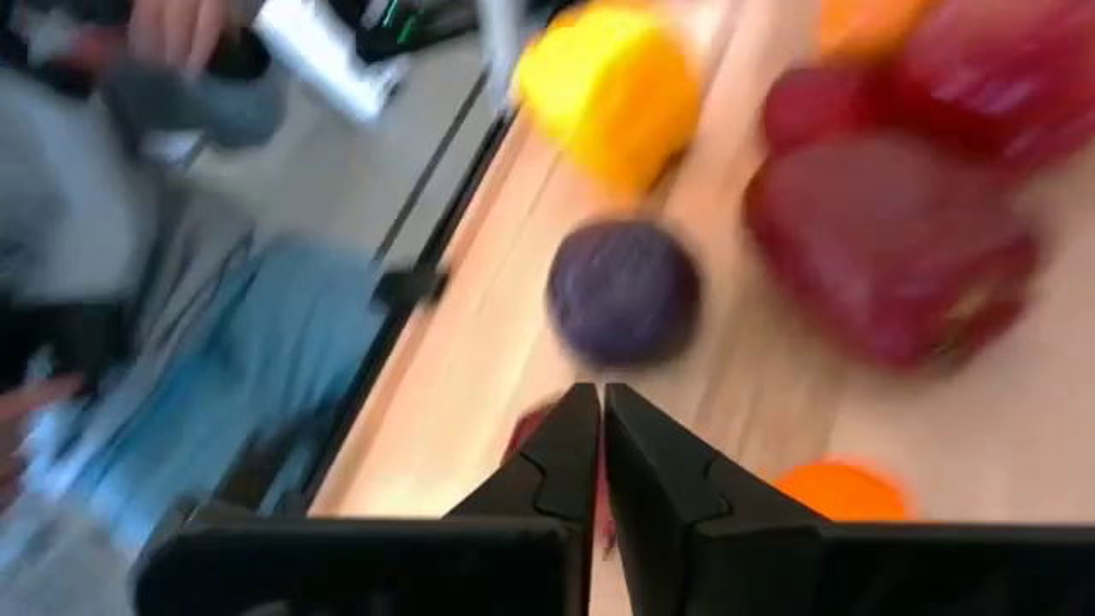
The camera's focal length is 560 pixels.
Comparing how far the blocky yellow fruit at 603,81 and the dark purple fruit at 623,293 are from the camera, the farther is the blocky yellow fruit.
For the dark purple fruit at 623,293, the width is six centimetres.
